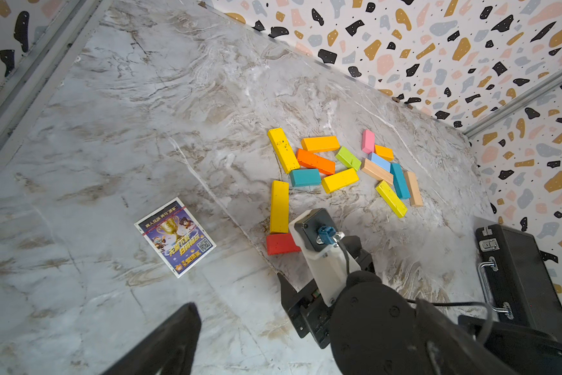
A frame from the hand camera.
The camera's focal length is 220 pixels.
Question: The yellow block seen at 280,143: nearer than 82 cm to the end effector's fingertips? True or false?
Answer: true

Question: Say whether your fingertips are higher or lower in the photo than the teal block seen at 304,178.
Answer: lower

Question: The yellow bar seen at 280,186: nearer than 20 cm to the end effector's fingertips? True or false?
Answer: false

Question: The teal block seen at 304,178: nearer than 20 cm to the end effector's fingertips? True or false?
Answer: false

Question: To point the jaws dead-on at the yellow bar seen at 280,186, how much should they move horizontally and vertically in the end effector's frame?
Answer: left by 4.6 cm, down by 8.7 cm

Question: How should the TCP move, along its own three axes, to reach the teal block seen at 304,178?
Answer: left by 0.3 cm, down by 8.6 cm, forward by 32.7 cm

